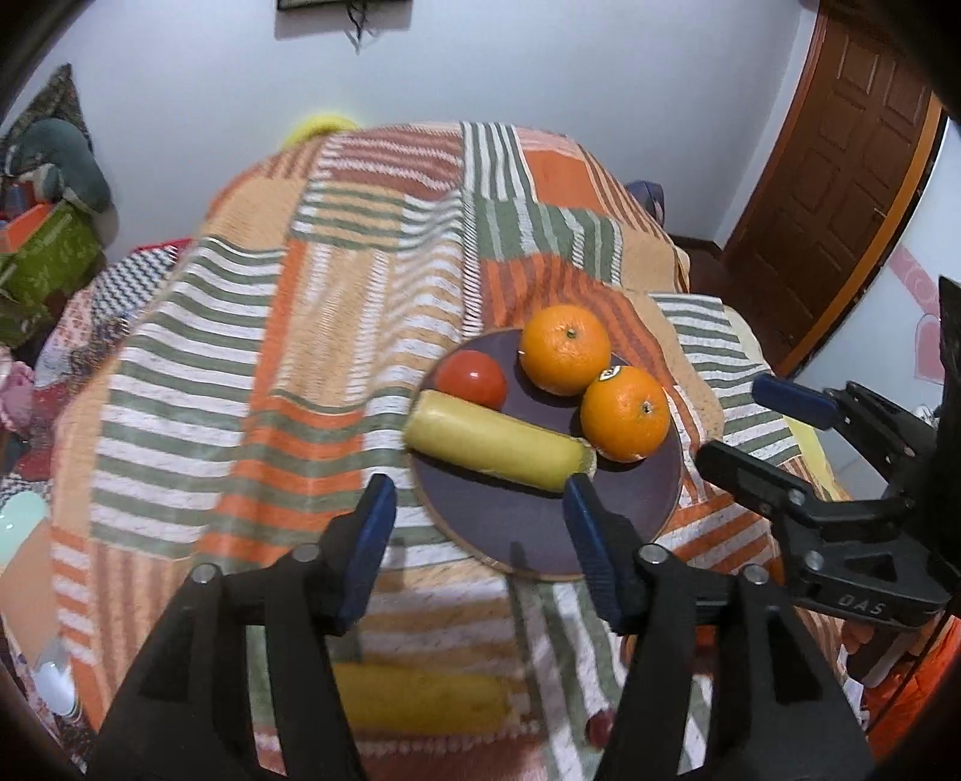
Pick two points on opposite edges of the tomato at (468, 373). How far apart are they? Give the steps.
True size ≈ 4.4 cm
Endpoints: (440, 364), (506, 387)
Apparent size = √((506 - 440)² + (387 - 364)²) = 70 px
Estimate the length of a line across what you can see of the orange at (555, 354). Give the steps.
True size ≈ 6.5 cm
Endpoints: (531, 379), (595, 316)
Apparent size = √((595 - 531)² + (379 - 316)²) = 90 px
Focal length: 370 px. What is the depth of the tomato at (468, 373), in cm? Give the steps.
Distance from the camera = focal length × true size / apparent size = 370 × 4.4 / 70 = 23.3 cm
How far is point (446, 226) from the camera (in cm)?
35.6
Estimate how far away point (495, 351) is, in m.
0.28
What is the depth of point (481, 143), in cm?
49.5
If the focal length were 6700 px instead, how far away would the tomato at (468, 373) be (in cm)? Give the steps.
Distance from the camera = focal length × true size / apparent size = 6700 × 4.4 / 70 = 421.1 cm
